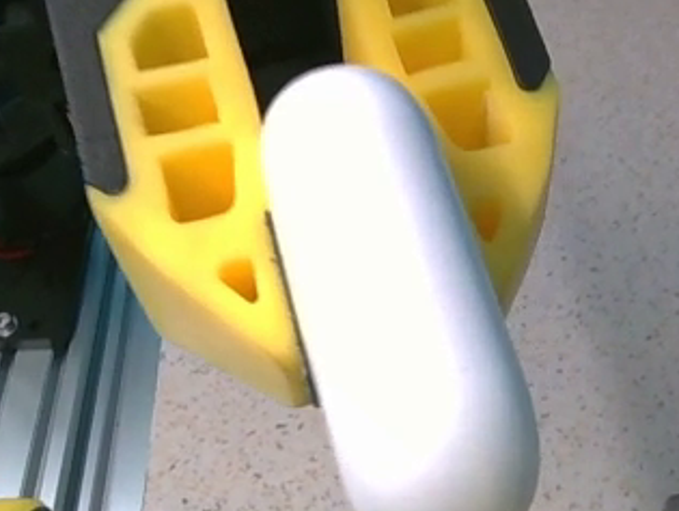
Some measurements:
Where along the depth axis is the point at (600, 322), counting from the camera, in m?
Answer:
Approx. 0.479 metres.
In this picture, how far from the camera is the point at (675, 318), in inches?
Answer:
Approx. 18.9 inches.
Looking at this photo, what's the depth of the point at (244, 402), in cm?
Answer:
Approx. 45.5 centimetres.
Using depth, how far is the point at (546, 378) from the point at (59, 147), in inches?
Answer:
Approx. 11.7 inches.
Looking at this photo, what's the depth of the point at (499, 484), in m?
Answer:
Approx. 0.085 metres.
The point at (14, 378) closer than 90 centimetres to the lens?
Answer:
Yep.
